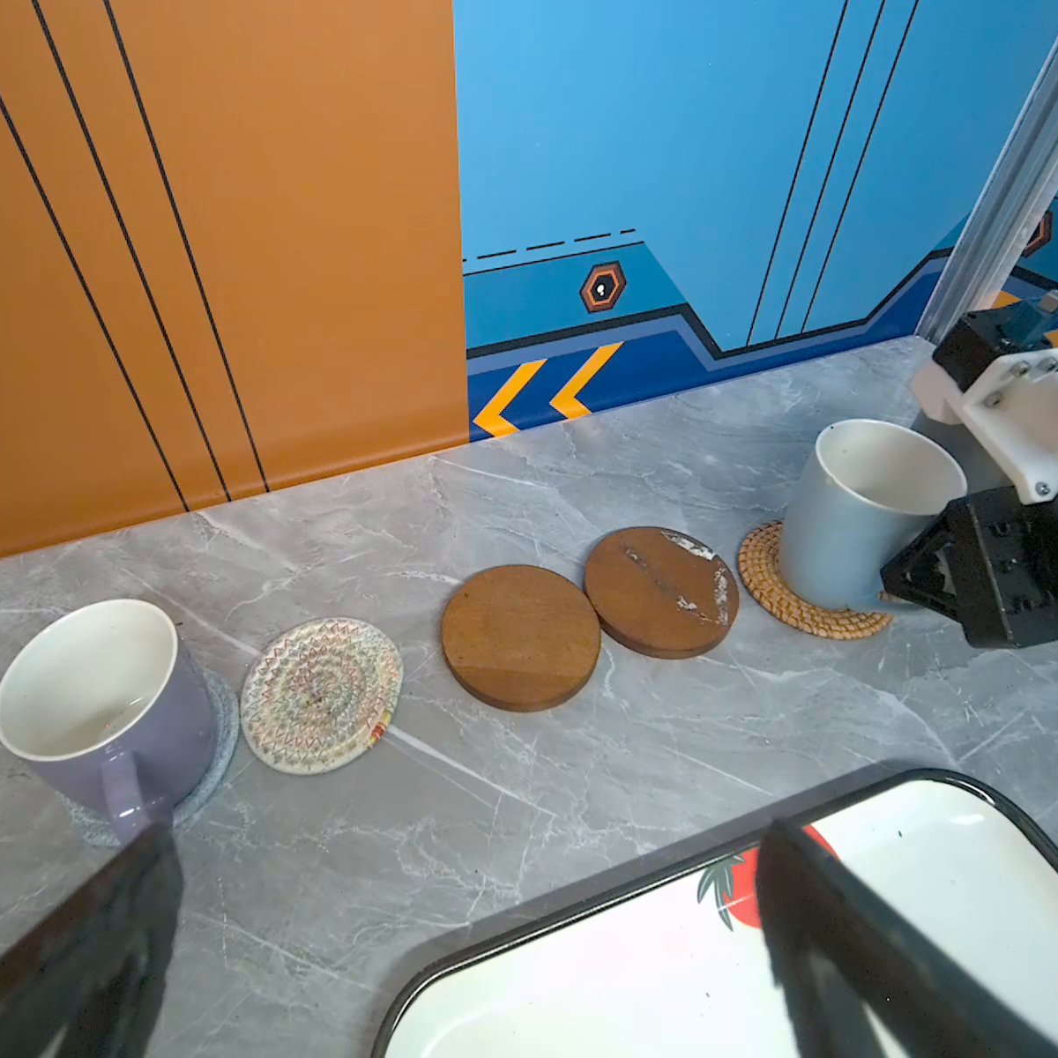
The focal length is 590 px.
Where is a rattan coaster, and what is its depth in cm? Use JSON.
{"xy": [318, 699], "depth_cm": 38.3}
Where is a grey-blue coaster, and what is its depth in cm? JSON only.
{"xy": [189, 809], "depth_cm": 34.0}
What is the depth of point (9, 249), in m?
0.39
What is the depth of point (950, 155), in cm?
58.4
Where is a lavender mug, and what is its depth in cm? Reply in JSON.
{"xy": [100, 707], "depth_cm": 35.3}
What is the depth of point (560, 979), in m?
0.28
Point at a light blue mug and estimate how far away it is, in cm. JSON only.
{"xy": [882, 479], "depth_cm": 40.3}
